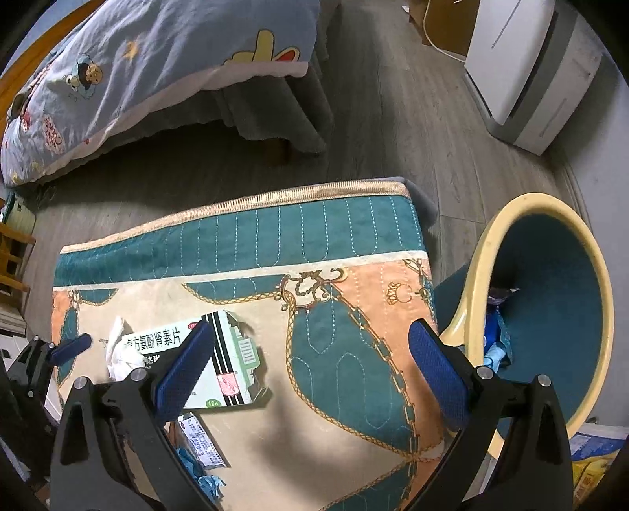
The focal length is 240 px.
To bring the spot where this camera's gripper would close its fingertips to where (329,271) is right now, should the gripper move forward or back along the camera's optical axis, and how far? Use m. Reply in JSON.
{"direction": "forward", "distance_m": 0.052}

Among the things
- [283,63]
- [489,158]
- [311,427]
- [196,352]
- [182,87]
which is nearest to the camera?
[196,352]

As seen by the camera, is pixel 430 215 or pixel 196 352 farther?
pixel 430 215

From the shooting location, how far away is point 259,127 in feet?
1.164

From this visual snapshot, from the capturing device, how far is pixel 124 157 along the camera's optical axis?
0.613 m

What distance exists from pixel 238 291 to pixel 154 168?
621mm

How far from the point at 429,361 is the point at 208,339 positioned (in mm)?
100

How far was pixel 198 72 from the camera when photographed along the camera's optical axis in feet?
0.661

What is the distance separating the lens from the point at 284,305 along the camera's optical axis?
0.178 meters

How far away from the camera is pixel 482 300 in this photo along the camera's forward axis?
0.131 m

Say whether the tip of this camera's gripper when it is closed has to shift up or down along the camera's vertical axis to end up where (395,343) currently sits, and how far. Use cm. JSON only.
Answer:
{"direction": "down", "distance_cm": 2.5}

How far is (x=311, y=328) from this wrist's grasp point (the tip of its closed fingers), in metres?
0.044

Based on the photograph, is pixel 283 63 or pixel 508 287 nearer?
pixel 283 63

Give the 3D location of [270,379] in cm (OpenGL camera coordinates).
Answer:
(-3.1, -9.1, -16.3)

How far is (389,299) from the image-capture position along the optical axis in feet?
0.550

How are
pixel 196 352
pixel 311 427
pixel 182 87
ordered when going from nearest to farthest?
pixel 196 352
pixel 311 427
pixel 182 87

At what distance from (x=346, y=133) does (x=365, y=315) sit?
1.607ft

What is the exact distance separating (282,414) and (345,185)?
191 millimetres

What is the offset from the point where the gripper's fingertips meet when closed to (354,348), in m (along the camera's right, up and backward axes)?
(0.030, -0.028, -0.033)

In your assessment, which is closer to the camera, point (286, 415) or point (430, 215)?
point (286, 415)

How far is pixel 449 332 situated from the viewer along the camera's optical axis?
0.452 ft

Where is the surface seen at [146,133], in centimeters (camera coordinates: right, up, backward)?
(-37.6, 28.2, -40.1)

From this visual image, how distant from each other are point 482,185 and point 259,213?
525 mm

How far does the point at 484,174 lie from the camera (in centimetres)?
45.3

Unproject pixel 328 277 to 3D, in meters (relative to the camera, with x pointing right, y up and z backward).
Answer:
(0.013, -0.015, -0.180)

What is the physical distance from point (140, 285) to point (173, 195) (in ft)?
1.329

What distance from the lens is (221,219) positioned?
0.670 feet
